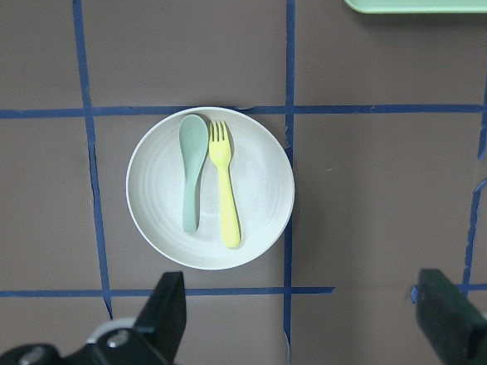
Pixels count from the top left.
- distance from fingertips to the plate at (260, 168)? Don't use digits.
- thirty-two centimetres
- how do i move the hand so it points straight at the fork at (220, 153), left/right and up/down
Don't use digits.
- left: eight centimetres, up: one centimetre
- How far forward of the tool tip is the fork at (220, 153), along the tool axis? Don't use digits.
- thirty centimetres
